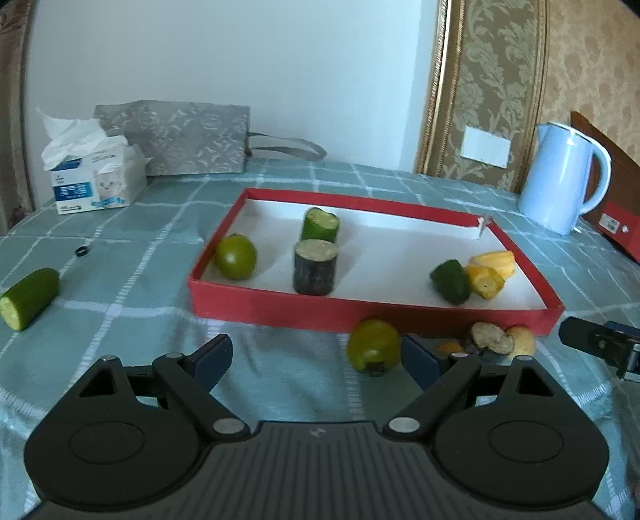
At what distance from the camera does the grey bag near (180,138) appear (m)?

approx. 0.428 m

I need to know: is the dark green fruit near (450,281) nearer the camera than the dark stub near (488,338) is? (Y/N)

N

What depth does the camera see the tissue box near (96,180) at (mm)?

approx. 309 mm

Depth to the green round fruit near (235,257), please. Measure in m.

approx. 0.226 m

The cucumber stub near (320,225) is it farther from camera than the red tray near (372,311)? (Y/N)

Y

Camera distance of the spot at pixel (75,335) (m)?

approx. 0.164 m

